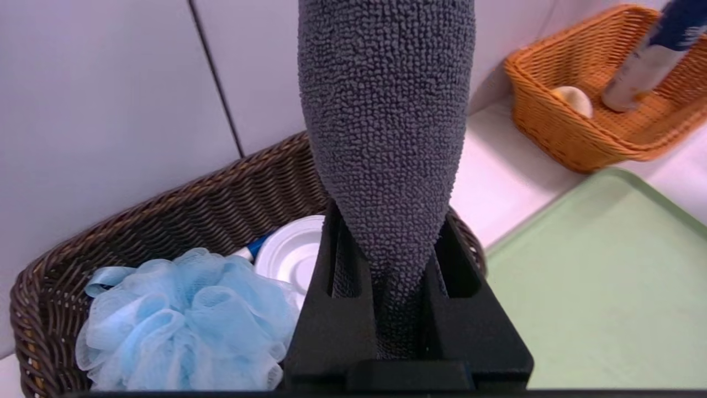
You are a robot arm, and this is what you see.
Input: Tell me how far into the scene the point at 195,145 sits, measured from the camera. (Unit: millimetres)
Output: Roughly 274 mm
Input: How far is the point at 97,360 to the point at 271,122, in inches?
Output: Roughly 8.0 in
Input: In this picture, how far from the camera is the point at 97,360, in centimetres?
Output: Roughly 21.3 cm
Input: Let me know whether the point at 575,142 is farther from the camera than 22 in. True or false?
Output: False
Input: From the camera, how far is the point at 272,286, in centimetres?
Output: Roughly 25.2 cm
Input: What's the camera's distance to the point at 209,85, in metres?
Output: Roughly 0.245 m
